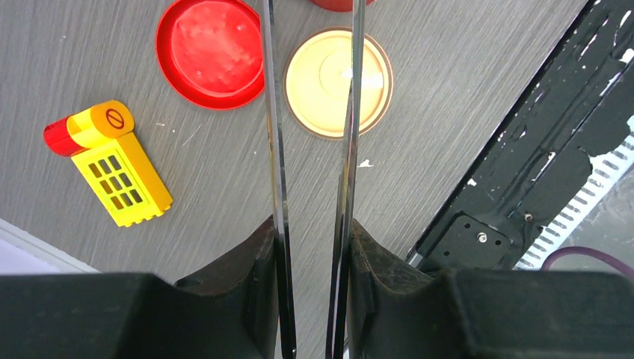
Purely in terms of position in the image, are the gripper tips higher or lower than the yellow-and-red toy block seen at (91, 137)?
In the image, the gripper tips appear lower than the yellow-and-red toy block seen at (91, 137).
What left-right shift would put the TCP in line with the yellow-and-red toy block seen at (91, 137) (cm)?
For the fingers to line up with the yellow-and-red toy block seen at (91, 137), the hand should shift 23.5 cm to the left.
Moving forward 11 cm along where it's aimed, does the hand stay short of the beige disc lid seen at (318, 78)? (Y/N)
Y
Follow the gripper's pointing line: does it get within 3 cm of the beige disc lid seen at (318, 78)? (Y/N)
N
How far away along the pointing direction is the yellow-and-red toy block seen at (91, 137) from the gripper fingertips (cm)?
For the fingertips to be even with the yellow-and-red toy block seen at (91, 137), the arm must advance 17.0 cm.
